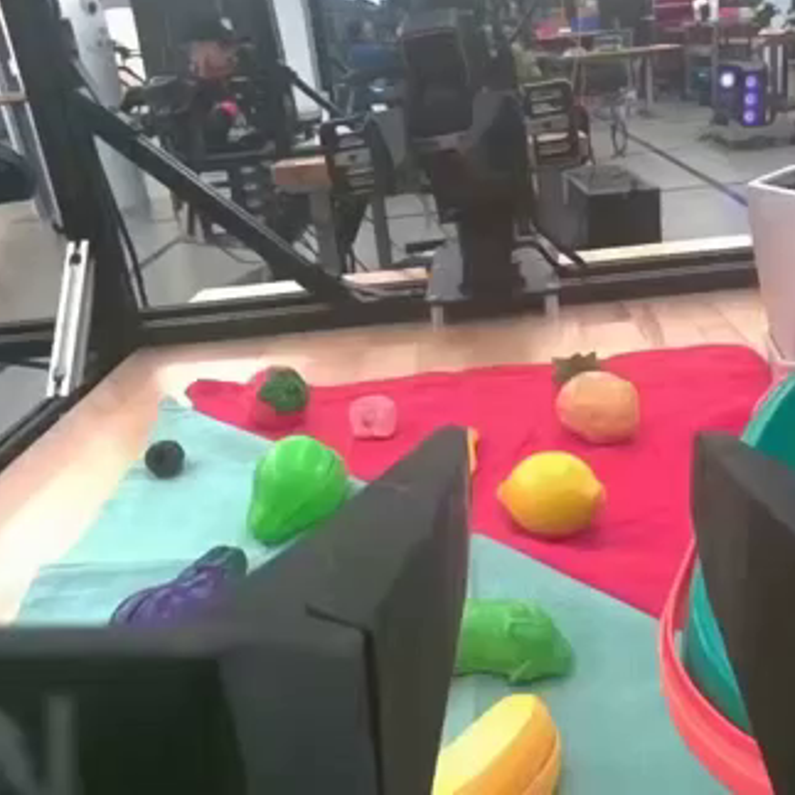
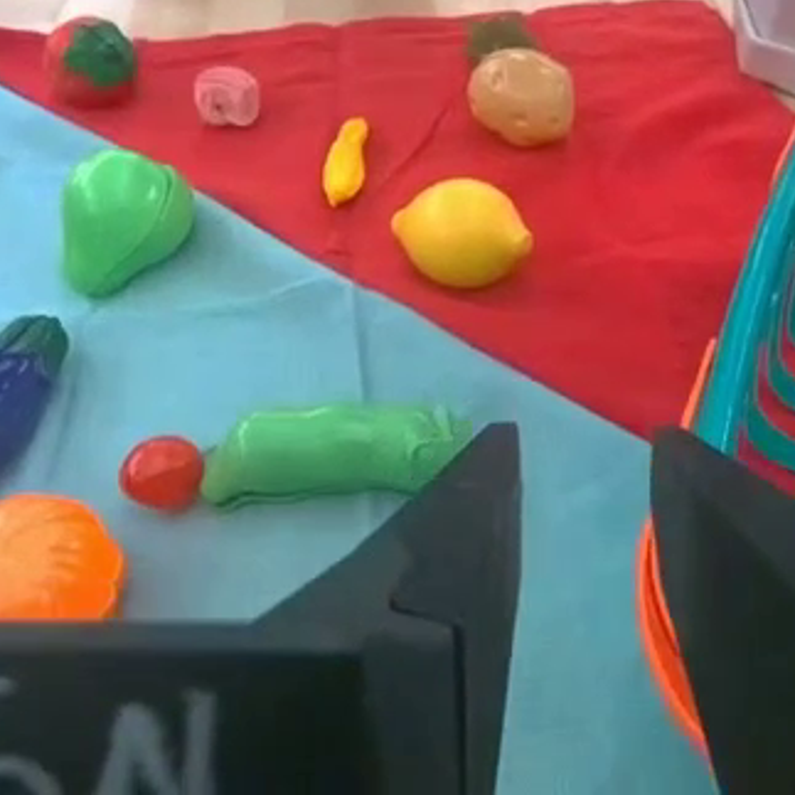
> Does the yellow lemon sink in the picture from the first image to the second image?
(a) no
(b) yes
a
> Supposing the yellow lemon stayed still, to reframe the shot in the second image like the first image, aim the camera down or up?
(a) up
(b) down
a
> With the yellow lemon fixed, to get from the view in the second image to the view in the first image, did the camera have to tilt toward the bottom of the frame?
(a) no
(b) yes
a
